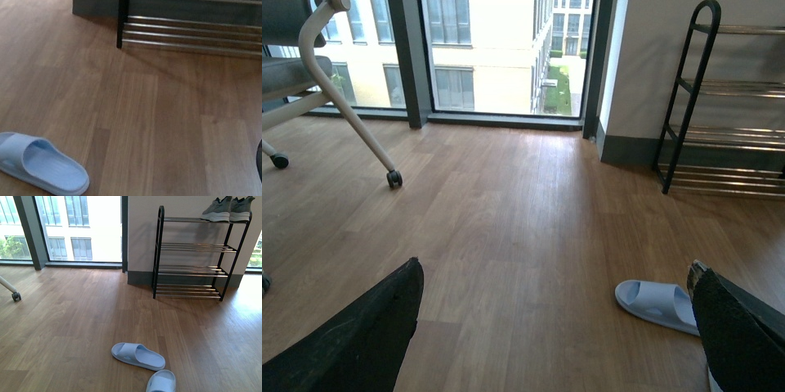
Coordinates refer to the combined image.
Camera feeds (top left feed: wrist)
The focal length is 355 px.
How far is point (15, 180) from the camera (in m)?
0.712
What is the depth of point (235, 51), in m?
1.115
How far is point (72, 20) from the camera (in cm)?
130.1
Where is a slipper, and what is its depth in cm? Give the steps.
Pixel: (35, 163)
Endpoints: (28, 182), (47, 140)
Apparent size = √((47 - 28)² + (182 - 140)²) = 46 px
Actual size ≈ 9.3 cm
Distance from the camera = focal length × actual size / apparent size = 355 × 9.3 / 46 = 71.8 cm
